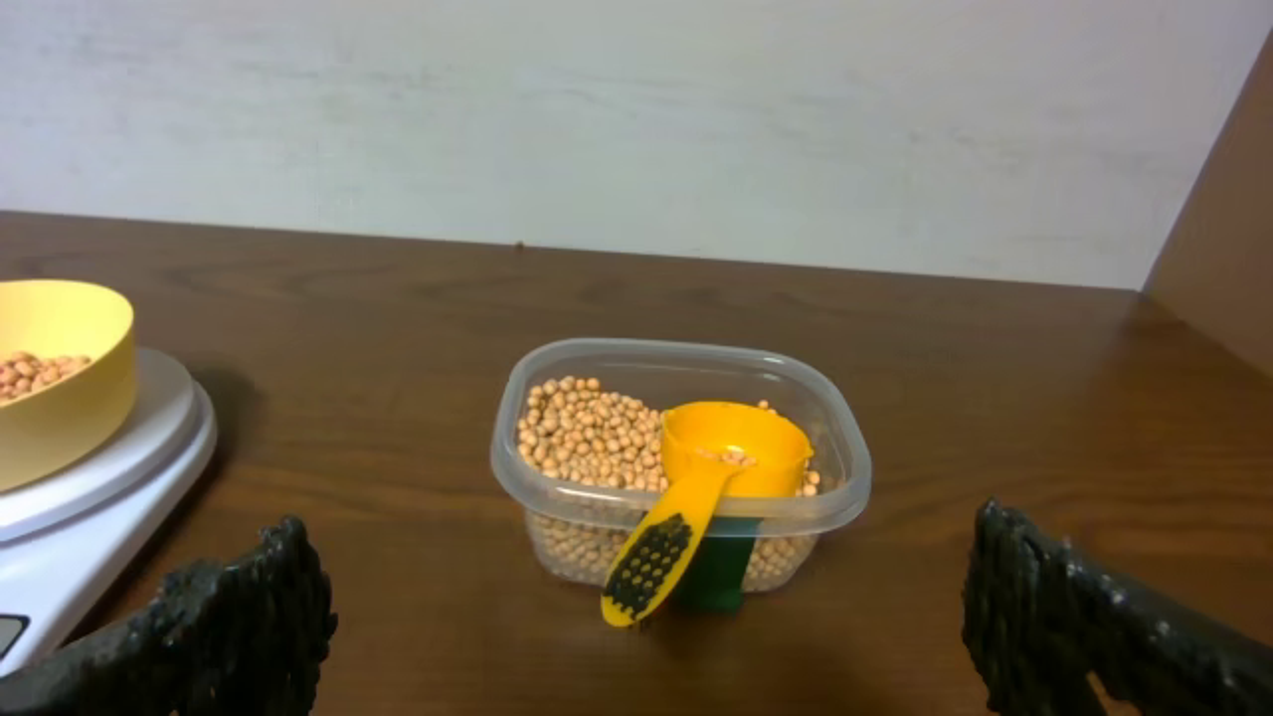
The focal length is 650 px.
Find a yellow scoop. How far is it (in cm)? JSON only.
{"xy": [713, 430], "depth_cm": 31.1}
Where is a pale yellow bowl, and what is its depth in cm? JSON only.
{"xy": [64, 317], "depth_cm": 30.8}
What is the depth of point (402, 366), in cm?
42.3
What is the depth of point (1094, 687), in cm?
6.5
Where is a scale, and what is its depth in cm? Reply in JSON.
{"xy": [82, 518], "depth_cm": 26.6}
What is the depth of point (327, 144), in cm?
55.4
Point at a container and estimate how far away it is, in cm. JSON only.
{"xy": [673, 374], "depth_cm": 33.0}
